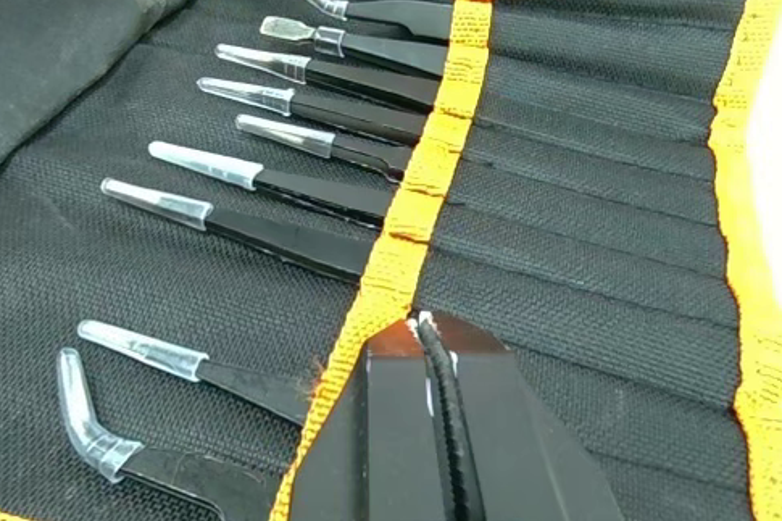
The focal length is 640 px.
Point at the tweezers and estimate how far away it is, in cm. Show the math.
Pixel: (386, 87)
Opposite edges: (216, 49), (433, 97)
Apparent size = sqrt((433 - 216)^2 + (97 - 49)^2) = 222 px
True size: about 5.9 cm
Depth = focal length * true size / apparent size = 640 * 5.9 / 222 = 17.0 cm
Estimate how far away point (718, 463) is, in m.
0.097
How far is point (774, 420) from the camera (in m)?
0.101
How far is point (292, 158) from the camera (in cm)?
14.4
